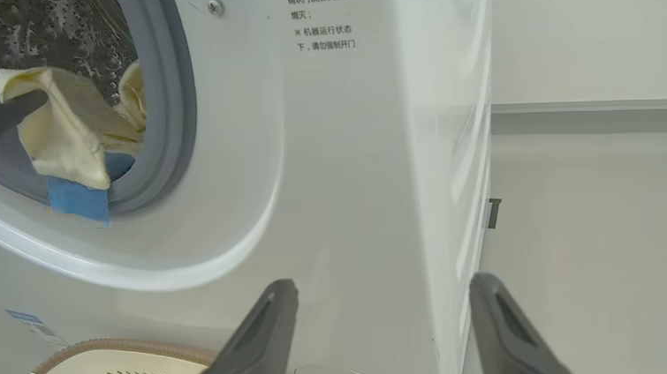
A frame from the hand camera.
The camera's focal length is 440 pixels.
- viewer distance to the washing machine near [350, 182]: 0.253 m
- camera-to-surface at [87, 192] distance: 0.379 m
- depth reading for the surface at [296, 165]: 0.260 m
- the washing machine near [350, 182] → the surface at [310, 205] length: 0.036 m
